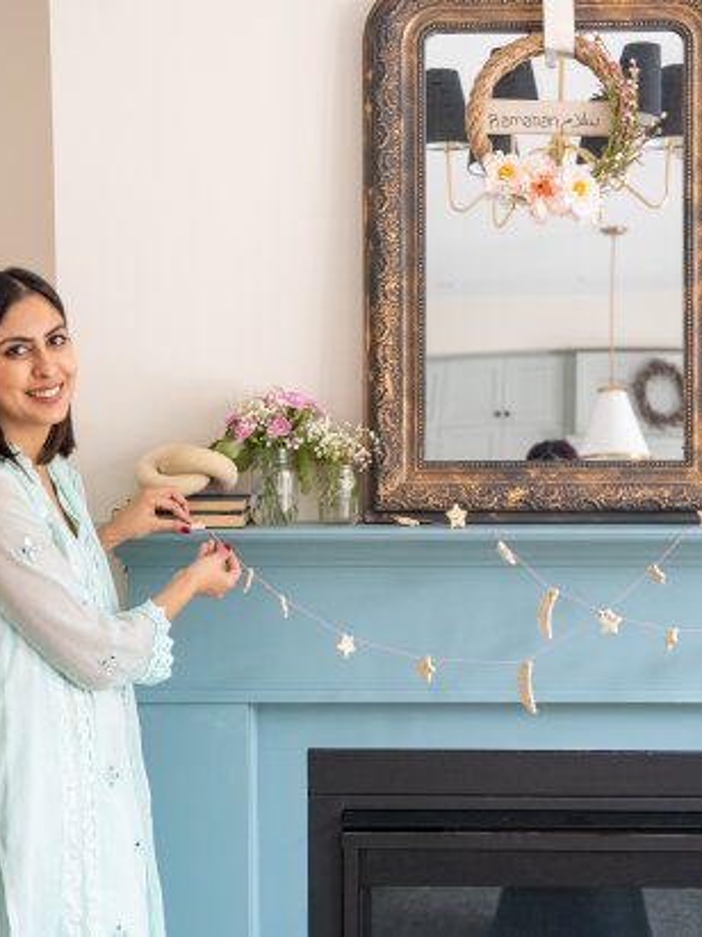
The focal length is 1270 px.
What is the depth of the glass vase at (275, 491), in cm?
226.0
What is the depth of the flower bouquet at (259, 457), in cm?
224.0
